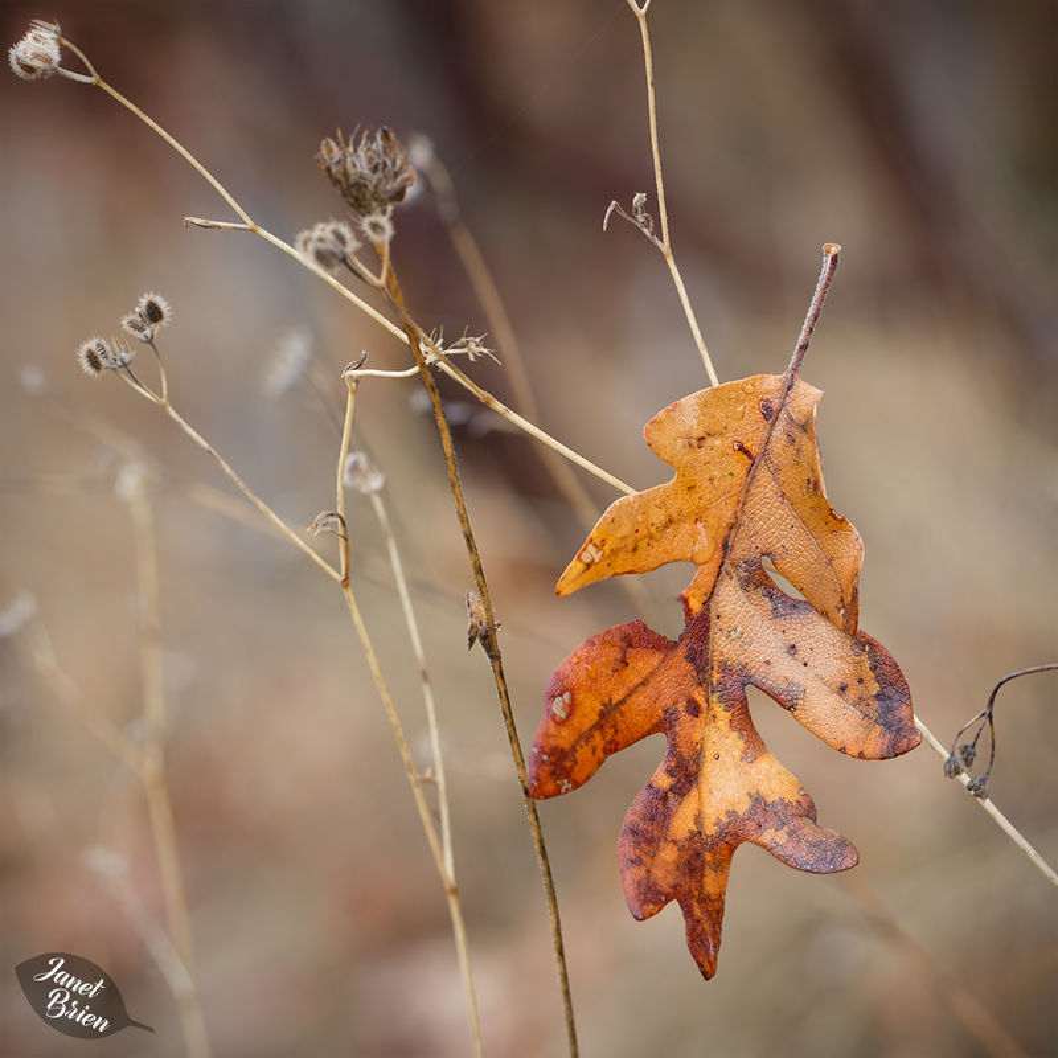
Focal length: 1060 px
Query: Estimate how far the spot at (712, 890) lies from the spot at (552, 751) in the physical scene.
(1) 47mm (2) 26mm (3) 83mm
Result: 2
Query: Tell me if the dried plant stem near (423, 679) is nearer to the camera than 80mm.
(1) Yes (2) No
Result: 2
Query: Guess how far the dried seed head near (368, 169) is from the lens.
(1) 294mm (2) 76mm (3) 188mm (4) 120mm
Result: 4
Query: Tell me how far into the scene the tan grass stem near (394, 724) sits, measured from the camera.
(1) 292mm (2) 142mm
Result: 2
